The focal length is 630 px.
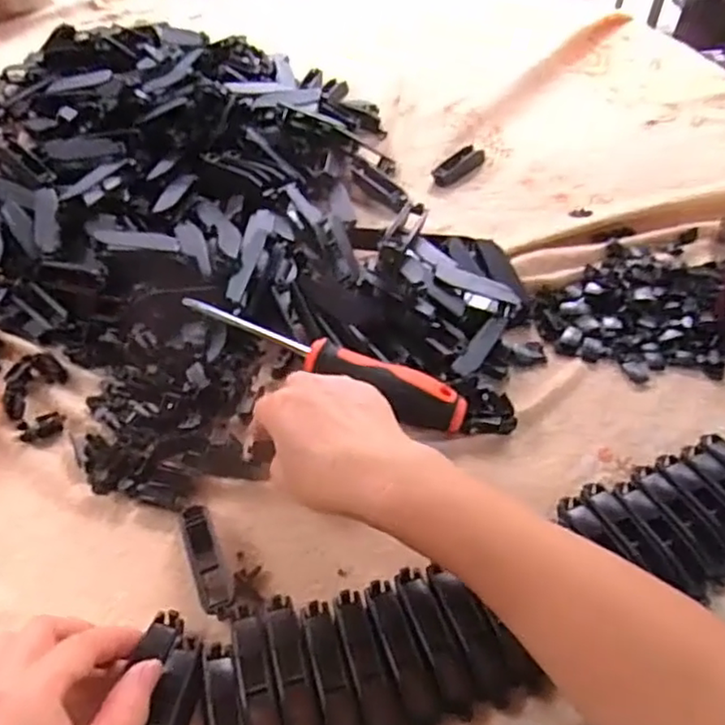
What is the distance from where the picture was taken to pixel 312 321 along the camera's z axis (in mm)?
454

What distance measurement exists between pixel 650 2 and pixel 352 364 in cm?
180.1

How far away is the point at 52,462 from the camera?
0.399 metres

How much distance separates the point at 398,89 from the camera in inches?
27.06

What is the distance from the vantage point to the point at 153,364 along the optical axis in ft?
1.431

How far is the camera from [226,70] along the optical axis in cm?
61.1

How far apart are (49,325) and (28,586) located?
7.58 inches

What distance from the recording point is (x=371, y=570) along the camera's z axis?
359mm

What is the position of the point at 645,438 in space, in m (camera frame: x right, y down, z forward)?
(0.185, 0.050, 0.413)

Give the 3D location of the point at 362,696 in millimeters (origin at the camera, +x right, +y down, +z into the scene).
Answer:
(0, 162, 305)

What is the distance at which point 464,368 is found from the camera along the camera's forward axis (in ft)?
1.425

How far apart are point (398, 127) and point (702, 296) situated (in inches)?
13.22

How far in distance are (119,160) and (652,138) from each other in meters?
0.508

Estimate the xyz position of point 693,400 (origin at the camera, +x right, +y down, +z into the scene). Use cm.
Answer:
(22.8, 2.6, 43.2)

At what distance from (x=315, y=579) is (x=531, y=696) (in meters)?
0.127

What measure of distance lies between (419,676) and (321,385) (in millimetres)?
155

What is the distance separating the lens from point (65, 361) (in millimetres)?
445

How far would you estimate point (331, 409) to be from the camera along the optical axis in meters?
0.328

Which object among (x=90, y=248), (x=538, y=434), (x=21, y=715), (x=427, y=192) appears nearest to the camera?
(x=21, y=715)

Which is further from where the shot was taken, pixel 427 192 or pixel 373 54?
pixel 373 54

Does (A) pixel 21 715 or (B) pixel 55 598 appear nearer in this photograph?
(A) pixel 21 715

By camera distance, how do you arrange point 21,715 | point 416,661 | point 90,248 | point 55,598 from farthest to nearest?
point 90,248 → point 55,598 → point 416,661 → point 21,715

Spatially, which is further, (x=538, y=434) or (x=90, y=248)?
(x=90, y=248)
